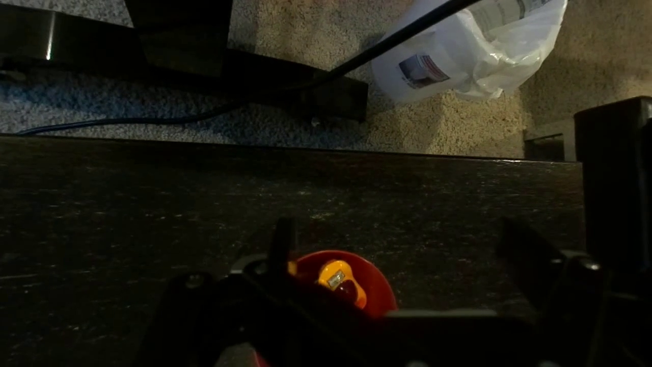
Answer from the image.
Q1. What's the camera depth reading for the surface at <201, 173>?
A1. 31.7 centimetres.

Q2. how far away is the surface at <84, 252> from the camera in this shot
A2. 29.0 centimetres.

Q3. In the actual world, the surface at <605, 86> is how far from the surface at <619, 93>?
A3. 5.4 centimetres.

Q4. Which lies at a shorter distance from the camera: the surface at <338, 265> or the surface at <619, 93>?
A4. The surface at <338, 265>.

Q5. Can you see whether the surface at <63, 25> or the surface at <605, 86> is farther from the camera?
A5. The surface at <605, 86>.

